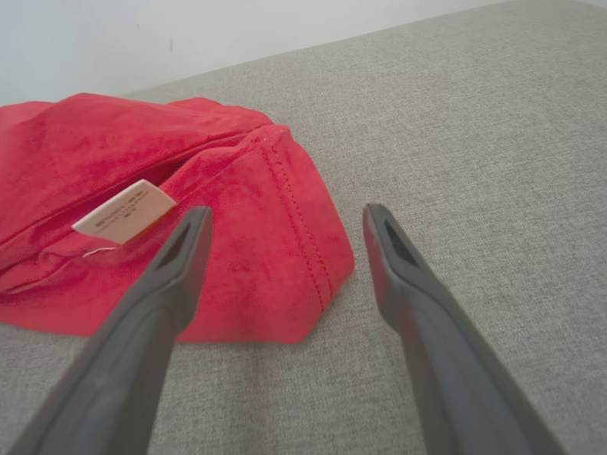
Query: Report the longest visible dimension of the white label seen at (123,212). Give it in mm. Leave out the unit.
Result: 32
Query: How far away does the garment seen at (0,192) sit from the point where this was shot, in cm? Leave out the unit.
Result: 17.0
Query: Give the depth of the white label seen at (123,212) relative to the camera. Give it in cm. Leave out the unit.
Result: 14.8
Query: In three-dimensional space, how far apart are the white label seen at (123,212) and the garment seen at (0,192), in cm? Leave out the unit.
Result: 7.4
